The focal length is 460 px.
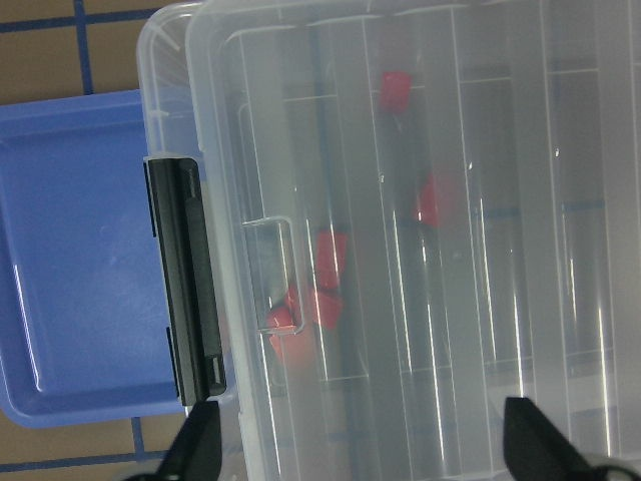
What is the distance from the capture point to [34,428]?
485mm

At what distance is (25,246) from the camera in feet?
1.60

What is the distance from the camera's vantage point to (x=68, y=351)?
501 mm

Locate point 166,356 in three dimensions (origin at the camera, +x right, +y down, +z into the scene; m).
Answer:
(-0.170, 0.123, 0.504)

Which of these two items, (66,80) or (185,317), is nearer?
(185,317)

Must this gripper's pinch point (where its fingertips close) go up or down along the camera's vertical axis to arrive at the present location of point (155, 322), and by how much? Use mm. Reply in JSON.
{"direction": "down", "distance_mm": 28}

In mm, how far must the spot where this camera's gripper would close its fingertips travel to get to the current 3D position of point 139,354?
407

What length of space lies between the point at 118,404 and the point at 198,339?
0.23m

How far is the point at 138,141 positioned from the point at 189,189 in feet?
0.64

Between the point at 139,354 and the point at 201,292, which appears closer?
the point at 201,292

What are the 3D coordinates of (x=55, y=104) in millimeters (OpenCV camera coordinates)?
(-261, -134, 452)

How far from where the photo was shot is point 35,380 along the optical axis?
0.50 m

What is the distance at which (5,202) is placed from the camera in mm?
483

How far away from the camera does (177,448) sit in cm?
11.6

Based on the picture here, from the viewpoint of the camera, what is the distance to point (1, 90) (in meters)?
0.47

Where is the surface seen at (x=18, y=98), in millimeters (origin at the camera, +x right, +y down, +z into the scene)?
(-312, -147, 474)

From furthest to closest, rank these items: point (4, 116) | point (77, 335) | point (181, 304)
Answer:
point (77, 335) → point (4, 116) → point (181, 304)

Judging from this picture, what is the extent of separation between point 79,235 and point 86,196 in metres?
0.04

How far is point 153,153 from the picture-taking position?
32.0cm

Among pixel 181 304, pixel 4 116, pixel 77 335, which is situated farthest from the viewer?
pixel 77 335

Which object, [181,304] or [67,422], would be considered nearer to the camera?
[181,304]

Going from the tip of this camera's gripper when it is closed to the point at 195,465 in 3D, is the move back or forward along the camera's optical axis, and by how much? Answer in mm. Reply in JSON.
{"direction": "back", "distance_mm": 43}

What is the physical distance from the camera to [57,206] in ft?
1.59

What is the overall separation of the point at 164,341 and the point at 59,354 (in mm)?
115

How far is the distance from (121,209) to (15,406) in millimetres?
232

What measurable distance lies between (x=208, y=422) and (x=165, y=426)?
435 mm

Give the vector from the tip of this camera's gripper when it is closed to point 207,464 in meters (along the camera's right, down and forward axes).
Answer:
(-0.045, 0.005, -0.030)
